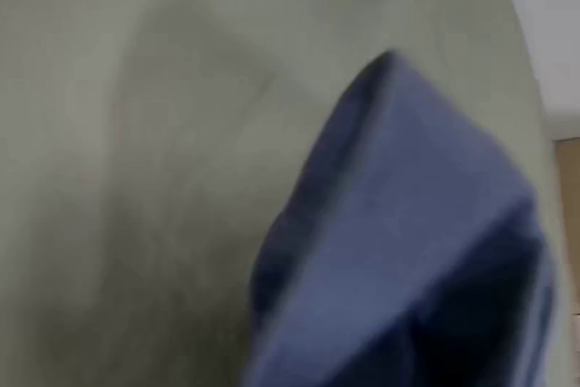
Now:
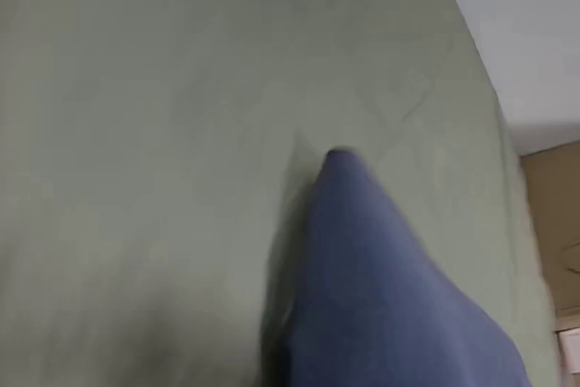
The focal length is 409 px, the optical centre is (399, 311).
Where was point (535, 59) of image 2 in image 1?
[578, 53]
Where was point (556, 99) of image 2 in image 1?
out of view
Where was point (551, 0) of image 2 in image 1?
out of view
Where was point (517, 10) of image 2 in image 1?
[566, 5]
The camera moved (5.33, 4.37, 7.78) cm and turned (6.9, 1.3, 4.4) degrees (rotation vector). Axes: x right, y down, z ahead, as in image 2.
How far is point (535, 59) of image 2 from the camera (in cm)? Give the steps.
Match in image 1: (578, 53)
Lens distortion: too large to triangulate
Depth ~ 91.3 cm
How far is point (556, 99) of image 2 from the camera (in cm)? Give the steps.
Match in image 1: out of view, so can't triangulate
Depth ~ 101.1 cm
